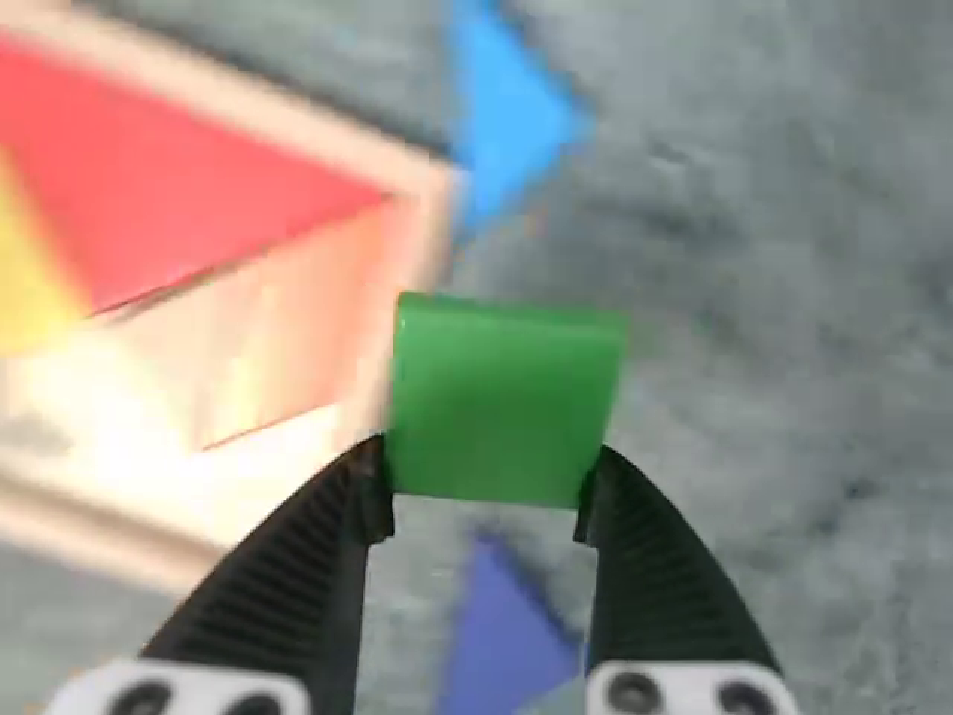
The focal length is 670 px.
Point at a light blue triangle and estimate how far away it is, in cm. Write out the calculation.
Pixel: (507, 112)
Edge pixels: (460, 118), (585, 115)
Span in the image = √((585 − 460)² + (118 − 115)²) = 125 px
True span ≈ 2.5 cm
Distance from the camera = focal length × true span ÷ span in the image = 670 × 2.5 ÷ 125 = 13.4 cm
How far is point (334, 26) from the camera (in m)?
0.136
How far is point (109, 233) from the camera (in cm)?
13.9
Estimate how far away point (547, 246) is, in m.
0.149
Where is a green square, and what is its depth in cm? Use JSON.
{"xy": [499, 399], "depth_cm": 11.6}
